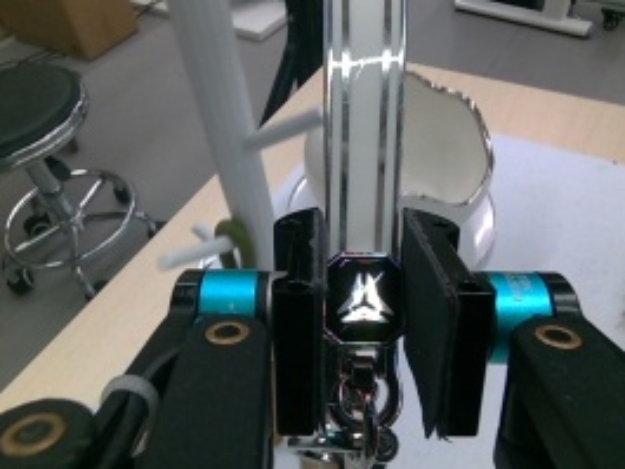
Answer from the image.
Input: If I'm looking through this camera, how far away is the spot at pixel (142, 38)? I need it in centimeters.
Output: about 205.5 centimeters
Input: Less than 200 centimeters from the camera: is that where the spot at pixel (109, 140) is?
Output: yes
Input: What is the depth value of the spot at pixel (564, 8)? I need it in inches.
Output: about 68.5 inches
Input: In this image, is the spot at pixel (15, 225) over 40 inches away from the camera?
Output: yes
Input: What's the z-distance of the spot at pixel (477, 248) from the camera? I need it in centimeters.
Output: about 37.9 centimeters
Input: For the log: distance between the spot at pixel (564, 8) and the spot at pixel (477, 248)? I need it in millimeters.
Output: about 1739 millimeters
